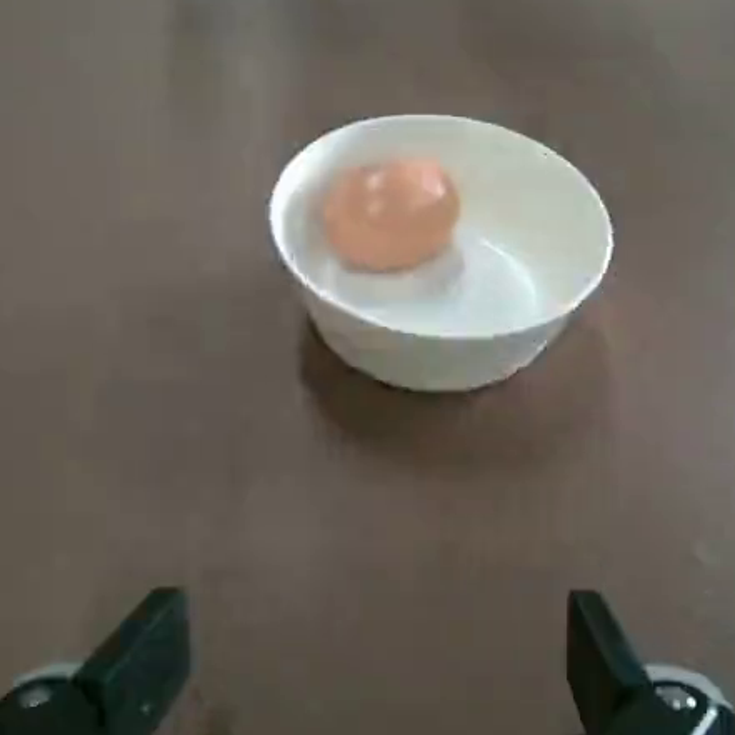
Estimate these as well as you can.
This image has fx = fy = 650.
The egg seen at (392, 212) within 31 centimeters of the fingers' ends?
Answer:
yes
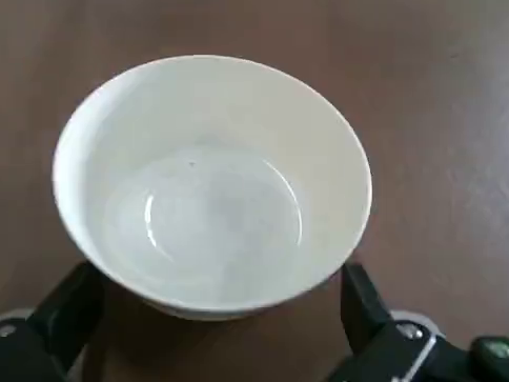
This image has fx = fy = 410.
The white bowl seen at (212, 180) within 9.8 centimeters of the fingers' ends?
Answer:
yes
